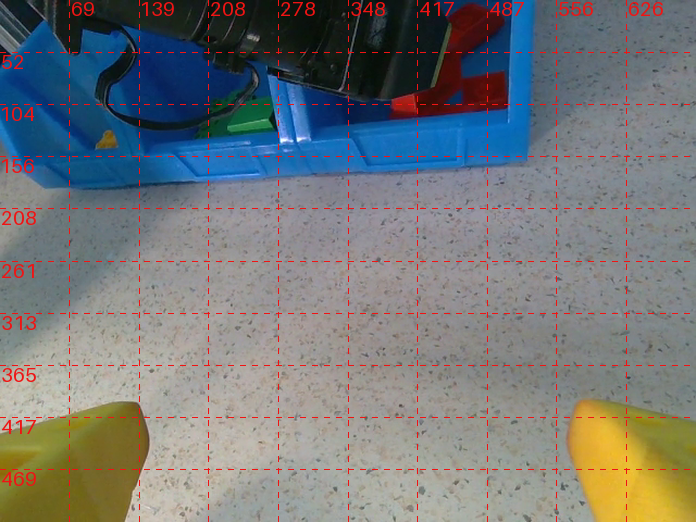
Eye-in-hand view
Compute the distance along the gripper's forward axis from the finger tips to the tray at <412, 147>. Approximately 21.7 cm.
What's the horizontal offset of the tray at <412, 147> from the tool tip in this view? Right 3.9 cm.
